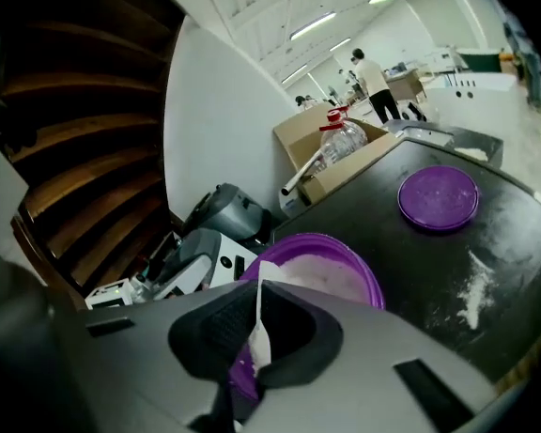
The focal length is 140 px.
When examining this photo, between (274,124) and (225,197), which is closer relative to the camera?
(225,197)

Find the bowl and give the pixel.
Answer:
(327, 269)

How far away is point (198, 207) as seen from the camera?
3.225 feet

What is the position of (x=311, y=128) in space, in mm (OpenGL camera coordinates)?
(330, 694, -989)

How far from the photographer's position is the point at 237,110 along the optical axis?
1013 mm

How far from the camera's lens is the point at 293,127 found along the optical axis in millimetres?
1037

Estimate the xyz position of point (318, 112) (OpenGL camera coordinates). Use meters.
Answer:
(0.406, 0.848, -0.971)

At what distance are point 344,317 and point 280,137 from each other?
1230 mm

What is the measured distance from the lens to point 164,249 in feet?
1.28

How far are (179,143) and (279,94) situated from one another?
1.00 m

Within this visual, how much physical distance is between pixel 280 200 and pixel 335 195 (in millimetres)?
703

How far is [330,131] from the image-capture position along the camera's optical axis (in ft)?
1.90

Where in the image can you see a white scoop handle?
(257, 330)

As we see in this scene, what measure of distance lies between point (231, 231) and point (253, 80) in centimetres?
125.5

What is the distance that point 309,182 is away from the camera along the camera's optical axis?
0.64 meters

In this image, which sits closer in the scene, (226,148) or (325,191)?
(325,191)

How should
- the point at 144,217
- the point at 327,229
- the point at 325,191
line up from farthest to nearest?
the point at 144,217 → the point at 325,191 → the point at 327,229

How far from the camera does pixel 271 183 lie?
1.39 meters

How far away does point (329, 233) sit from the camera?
0.35m
